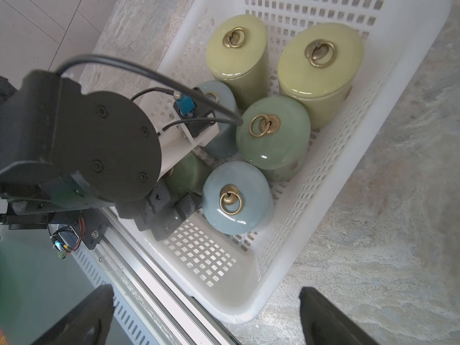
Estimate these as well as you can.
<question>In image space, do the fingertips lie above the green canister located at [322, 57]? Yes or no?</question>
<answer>No</answer>
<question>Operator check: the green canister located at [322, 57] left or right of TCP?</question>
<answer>Right</answer>
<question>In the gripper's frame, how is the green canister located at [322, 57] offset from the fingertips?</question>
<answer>11.6 cm to the right / 10.6 cm up / 16.7 cm forward</answer>
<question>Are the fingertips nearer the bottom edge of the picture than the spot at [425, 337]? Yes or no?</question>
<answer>No</answer>
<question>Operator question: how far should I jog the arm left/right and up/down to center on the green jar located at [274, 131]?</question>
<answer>7.2 cm to the right / 3.9 cm up</answer>
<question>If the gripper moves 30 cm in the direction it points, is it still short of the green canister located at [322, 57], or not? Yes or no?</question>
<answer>No</answer>
